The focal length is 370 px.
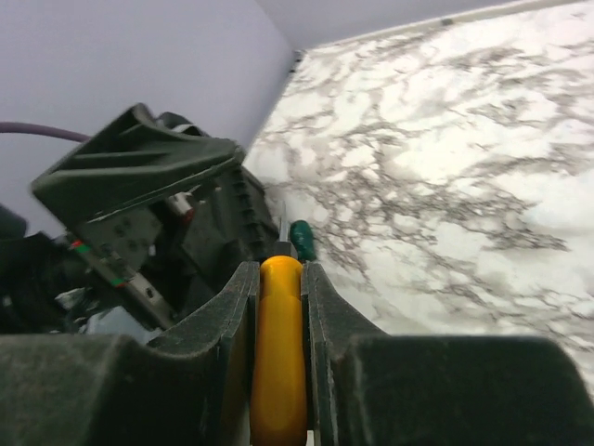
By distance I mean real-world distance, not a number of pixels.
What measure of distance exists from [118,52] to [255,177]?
0.302 meters

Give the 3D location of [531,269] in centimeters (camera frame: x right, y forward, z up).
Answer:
(22.1, 34.4, -4.3)

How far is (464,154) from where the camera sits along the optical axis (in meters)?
0.443

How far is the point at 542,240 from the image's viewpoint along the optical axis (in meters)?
0.350

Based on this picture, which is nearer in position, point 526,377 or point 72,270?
point 526,377

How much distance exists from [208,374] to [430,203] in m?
0.417

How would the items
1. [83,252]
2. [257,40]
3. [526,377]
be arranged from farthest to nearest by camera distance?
1. [257,40]
2. [83,252]
3. [526,377]

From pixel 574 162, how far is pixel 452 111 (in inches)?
6.47

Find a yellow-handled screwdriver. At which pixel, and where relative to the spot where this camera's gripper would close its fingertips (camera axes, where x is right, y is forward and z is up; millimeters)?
(279, 354), offset (1, -50, -15)

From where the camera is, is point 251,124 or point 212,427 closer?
point 212,427

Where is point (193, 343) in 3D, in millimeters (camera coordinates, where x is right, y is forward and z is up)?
(-21, 72, -24)

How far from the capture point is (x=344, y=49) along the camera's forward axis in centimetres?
69.8

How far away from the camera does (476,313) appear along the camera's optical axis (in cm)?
35.5

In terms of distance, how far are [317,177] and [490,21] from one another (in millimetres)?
332

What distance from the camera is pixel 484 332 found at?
343 mm

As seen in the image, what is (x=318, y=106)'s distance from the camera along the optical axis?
66.3cm

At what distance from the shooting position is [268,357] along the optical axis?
0.323ft

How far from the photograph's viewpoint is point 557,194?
360mm
